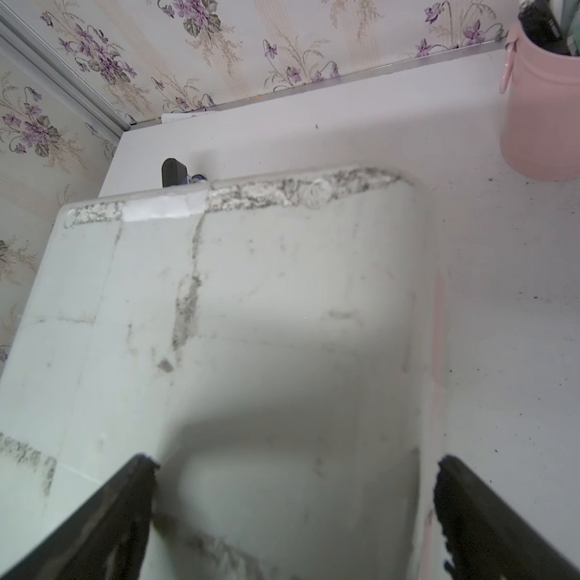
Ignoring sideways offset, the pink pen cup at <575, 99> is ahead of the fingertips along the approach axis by 192 mm.
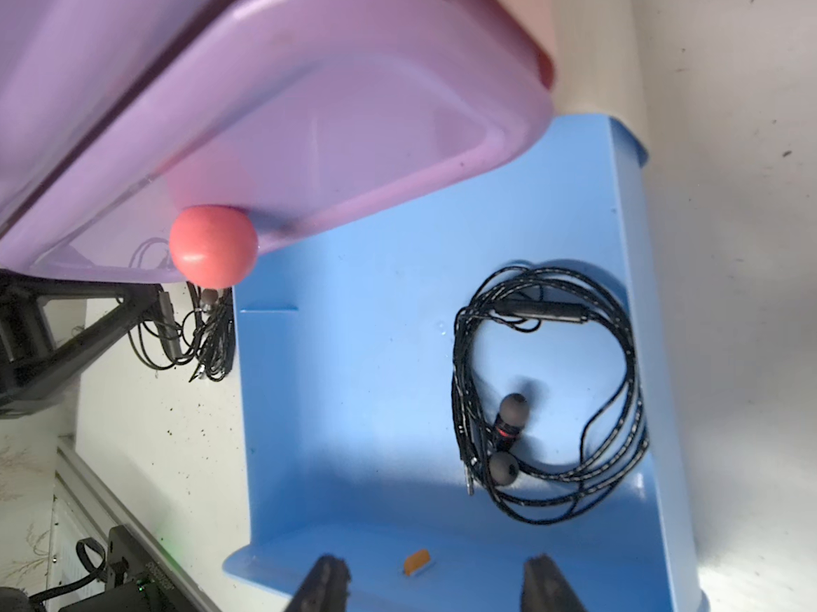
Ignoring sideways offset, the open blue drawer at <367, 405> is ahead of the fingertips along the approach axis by 138 mm.
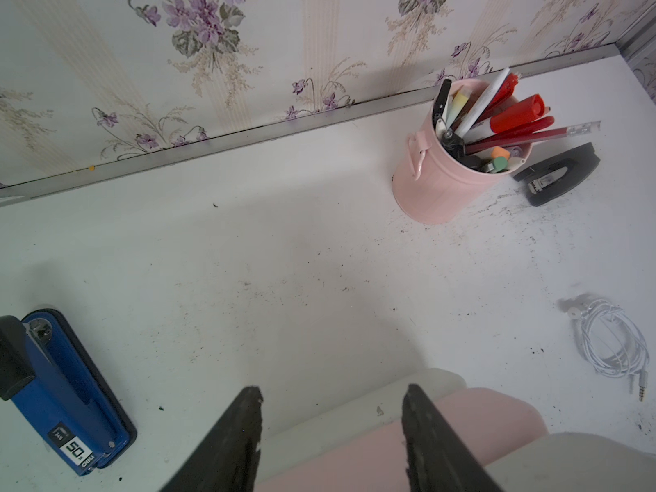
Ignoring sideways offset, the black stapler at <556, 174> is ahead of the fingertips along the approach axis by 286 mm.
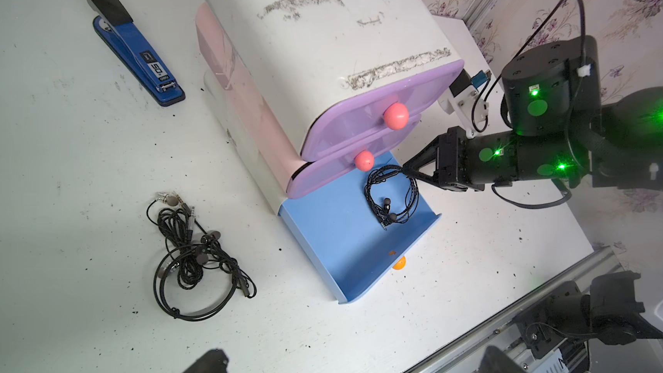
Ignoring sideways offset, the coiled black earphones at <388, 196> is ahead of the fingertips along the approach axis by 342 mm.
